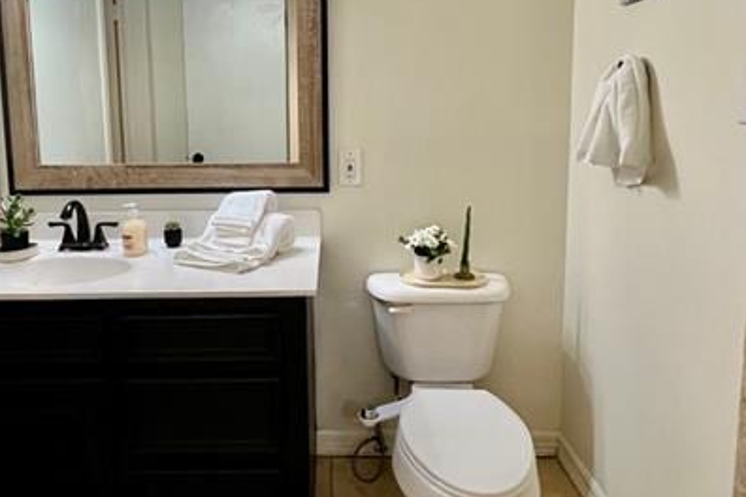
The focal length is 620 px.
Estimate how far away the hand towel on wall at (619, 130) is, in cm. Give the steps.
Endpoints: (649, 66), (612, 181)
Actual span: about 33.3 cm
Apparent span = sqrt((649 - 612)^2 + (181 - 66)^2) = 121 px
Depth = focal length * actual span / apparent span = 620 * 33.3 / 121 = 170.6 cm
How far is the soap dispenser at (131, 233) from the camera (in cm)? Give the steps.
Endpoints: (132, 203), (134, 257)
Actual span: about 18.0 cm
Apparent span = sqrt((134 - 132)^2 + (257 - 203)^2) = 54 px
Depth = focal length * actual span / apparent span = 620 * 18.0 / 54 = 206.7 cm
